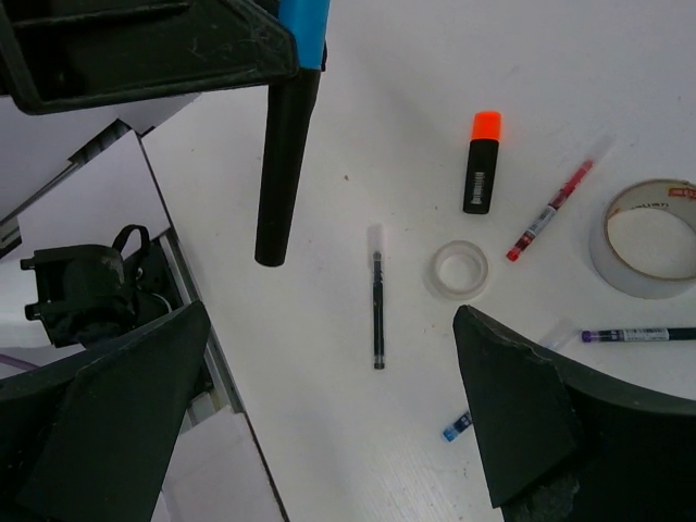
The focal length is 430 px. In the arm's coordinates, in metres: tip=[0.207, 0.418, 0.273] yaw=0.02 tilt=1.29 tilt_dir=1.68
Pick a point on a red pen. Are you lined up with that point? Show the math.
Red pen: at (605, 144)
Going straight down, the gripper lands at: (431, 389)
Gap right in the image ≈ 0.176 m
Gap up in the image ≈ 0.211 m
Image right, in the arm's axes = (cos(yaw), sin(yaw)) = (cos(0.02), sin(0.02)) = (1.000, 0.020)
Image up, in the arm's axes = (-sin(yaw), cos(yaw)) = (-0.020, 1.000)
Move = gap right × image right + gap up × image up = 0.176 × (1.000, 0.020) + 0.211 × (-0.020, 1.000) = (0.172, 0.215) m
New position = tip + move = (0.207, 0.418) + (0.172, 0.215) = (0.379, 0.633) m
Length of the move = √(0.172² + 0.215²) = 0.275 m
Lined up (within 0.02 m)? 0.275 ≥ 0.02, so no
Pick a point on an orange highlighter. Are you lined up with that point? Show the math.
Orange highlighter: at (484, 144)
Going straight down, the gripper lands at: (431, 389)
Gap right in the image ≈ 0.070 m
Gap up in the image ≈ 0.223 m
Image right, in the arm's axes = (cos(yaw), sin(yaw)) = (cos(0.02), sin(0.02)) = (1.000, 0.020)
Image up, in the arm's axes = (-sin(yaw), cos(yaw)) = (-0.020, 1.000)
Move = gap right × image right + gap up × image up = 0.070 × (1.000, 0.020) + 0.223 × (-0.020, 1.000) = (0.066, 0.224) m
New position = tip + move = (0.207, 0.418) + (0.066, 0.224) = (0.273, 0.642) m
Length of the move = √(0.066² + 0.224²) = 0.234 m
Lined up (within 0.02 m)? 0.234 ≥ 0.02, so no
